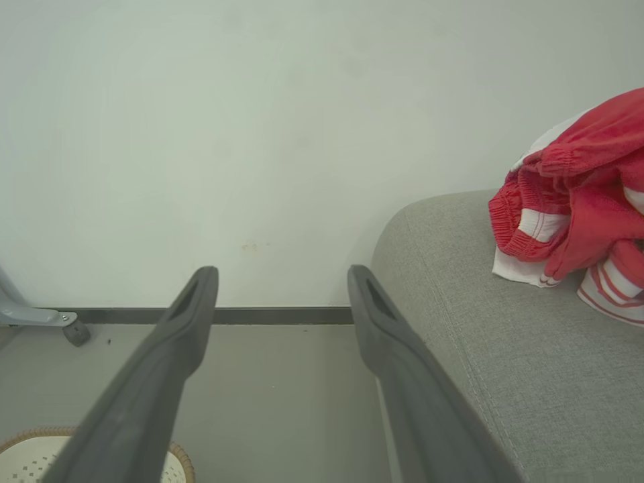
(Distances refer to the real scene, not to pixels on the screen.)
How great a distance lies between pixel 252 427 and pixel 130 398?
569 mm

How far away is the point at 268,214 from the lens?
2.030ft

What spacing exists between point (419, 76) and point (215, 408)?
64.9 centimetres

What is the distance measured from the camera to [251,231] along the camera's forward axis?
0.637 metres

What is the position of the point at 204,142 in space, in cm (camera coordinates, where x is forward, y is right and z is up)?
(55.6, -20.0, 16.9)

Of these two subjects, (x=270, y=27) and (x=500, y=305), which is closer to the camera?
(x=500, y=305)

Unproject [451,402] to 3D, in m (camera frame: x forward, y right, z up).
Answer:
(0.065, 0.026, -0.032)

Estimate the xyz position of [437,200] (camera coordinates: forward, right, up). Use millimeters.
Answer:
(502, 169, 60)

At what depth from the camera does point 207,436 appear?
1.735ft

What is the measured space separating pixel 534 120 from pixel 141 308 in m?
0.861

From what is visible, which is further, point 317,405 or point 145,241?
point 145,241

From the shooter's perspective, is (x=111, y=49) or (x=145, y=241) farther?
(x=145, y=241)

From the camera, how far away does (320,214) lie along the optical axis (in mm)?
615

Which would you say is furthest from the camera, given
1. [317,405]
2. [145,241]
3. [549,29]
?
[145,241]

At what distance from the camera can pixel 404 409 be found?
6.8 cm

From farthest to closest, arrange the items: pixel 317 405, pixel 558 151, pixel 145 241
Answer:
1. pixel 145 241
2. pixel 317 405
3. pixel 558 151

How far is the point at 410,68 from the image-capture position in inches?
19.53

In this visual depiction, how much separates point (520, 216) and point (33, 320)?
954 mm

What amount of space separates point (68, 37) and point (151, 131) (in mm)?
175

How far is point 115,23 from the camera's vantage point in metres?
0.473

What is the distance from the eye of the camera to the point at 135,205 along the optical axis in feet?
2.025

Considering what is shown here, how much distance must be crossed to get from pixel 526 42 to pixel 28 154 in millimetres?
840

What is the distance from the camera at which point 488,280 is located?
0.319 meters
